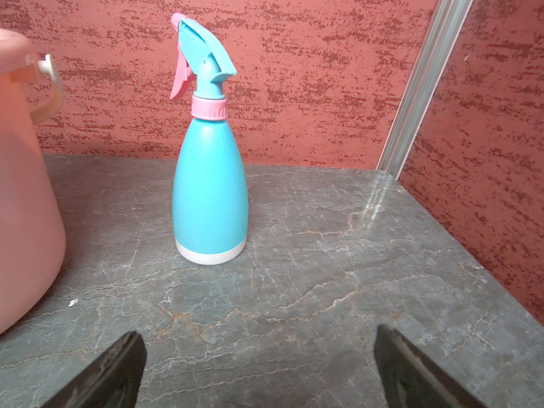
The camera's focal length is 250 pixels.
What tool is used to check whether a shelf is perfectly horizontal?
A spirit level

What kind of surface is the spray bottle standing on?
A grey, stone-like surface

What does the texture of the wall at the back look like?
Rough reddish with dark flecks

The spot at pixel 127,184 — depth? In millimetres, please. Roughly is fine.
361 millimeters

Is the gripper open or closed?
Open

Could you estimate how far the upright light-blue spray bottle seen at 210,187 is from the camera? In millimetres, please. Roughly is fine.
221 millimeters

